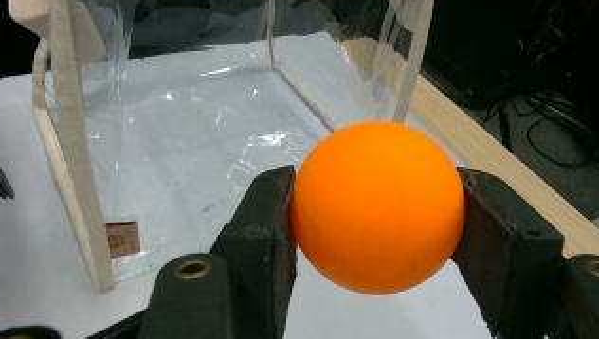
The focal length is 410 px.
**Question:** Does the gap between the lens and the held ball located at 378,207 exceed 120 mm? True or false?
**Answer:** false

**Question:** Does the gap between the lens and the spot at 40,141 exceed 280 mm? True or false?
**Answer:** true

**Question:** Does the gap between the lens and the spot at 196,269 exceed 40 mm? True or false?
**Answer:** true

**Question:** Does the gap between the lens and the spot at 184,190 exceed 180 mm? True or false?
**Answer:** true

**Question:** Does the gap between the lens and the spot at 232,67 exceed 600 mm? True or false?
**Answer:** false

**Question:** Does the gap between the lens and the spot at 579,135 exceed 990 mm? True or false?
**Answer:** true

